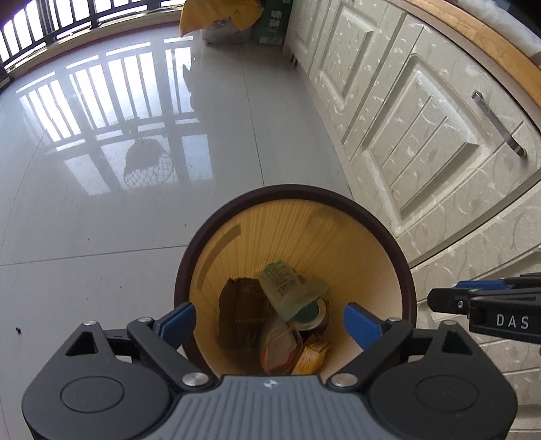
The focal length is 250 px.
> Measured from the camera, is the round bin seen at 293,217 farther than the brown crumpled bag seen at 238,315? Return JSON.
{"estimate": false}
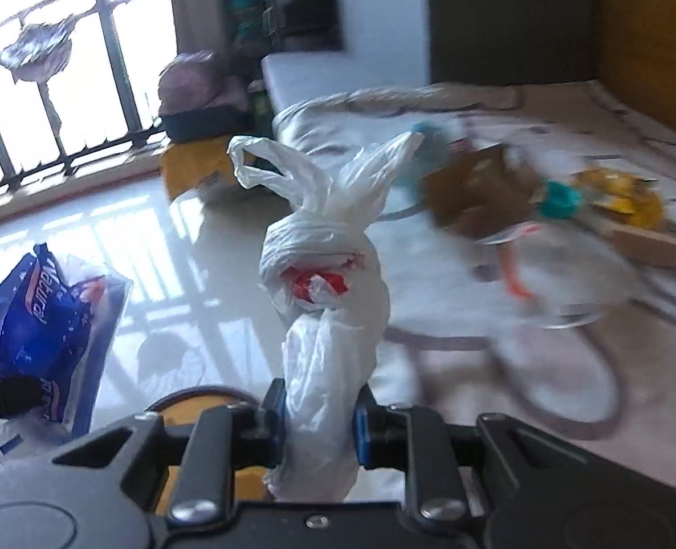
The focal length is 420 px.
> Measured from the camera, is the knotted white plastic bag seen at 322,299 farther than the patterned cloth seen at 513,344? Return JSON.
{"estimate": false}
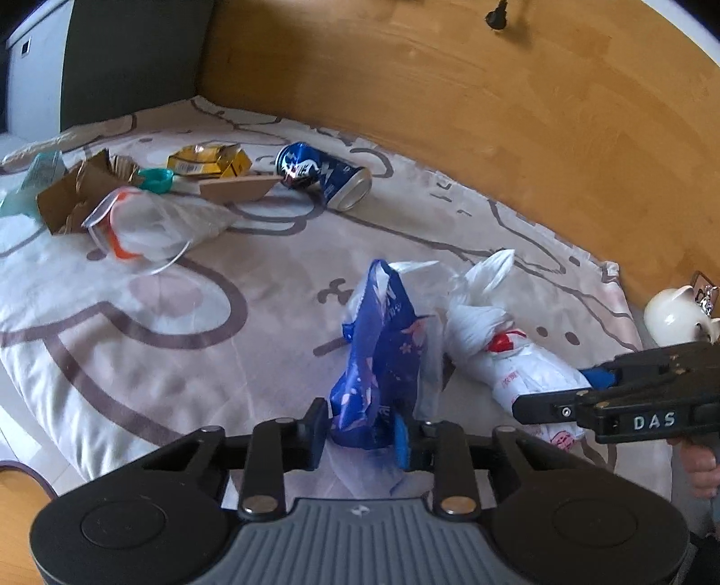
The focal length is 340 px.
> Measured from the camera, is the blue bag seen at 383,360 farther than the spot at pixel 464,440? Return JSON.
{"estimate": true}
